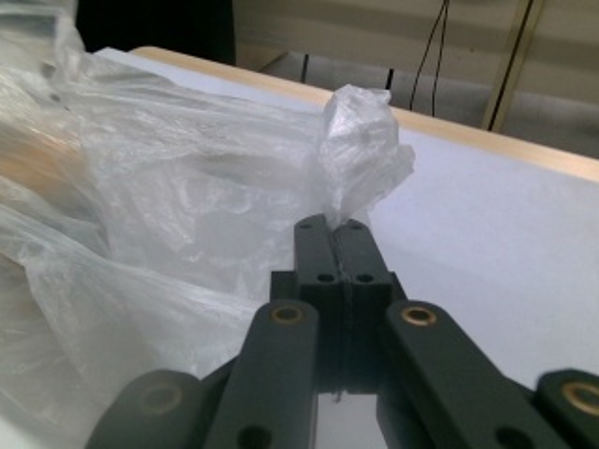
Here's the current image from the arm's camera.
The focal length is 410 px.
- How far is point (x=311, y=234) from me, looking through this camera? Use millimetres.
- 109 mm or so.
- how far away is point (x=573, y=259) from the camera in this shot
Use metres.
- I'd say 0.287 m.
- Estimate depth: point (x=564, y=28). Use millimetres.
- Maybe 1192 mm.
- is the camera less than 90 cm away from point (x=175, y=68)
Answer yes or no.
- Yes
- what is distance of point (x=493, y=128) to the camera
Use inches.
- I'd estimate 58.5 in.
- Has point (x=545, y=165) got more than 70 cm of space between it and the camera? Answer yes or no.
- No
